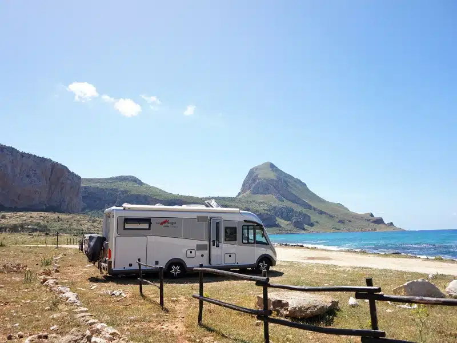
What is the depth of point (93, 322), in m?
6.789
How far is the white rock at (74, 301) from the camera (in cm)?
854.7
